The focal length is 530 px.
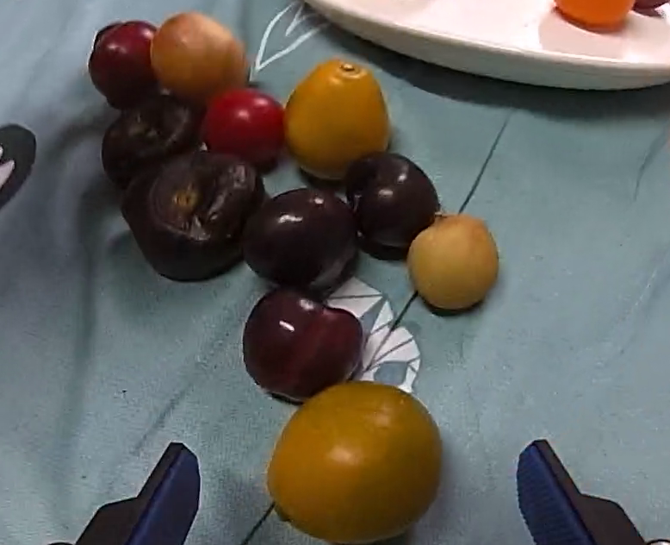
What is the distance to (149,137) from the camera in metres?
0.189

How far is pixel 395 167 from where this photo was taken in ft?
0.525

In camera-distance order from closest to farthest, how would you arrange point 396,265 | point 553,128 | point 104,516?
point 104,516 < point 396,265 < point 553,128

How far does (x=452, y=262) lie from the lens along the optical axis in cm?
14.5

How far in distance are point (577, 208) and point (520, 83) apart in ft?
0.218

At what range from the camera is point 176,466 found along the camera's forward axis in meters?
0.101

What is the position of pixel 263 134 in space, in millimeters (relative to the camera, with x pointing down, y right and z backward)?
(-49, -25, -183)

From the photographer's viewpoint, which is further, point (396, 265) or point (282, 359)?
point (396, 265)

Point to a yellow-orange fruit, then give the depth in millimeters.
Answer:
[356,475], 103 millimeters

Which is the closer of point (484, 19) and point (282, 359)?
point (282, 359)

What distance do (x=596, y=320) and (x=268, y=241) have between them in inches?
4.03

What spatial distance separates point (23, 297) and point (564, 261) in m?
0.192

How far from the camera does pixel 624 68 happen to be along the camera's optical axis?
0.543 feet

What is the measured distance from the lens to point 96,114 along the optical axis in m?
0.228

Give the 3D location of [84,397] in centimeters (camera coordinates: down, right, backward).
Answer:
(3.8, -7.9, -15.0)

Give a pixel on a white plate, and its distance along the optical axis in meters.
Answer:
(499, 53), 0.172 meters

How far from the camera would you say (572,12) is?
0.222 metres

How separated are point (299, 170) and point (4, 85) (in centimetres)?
20.9

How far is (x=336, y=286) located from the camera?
0.167 meters
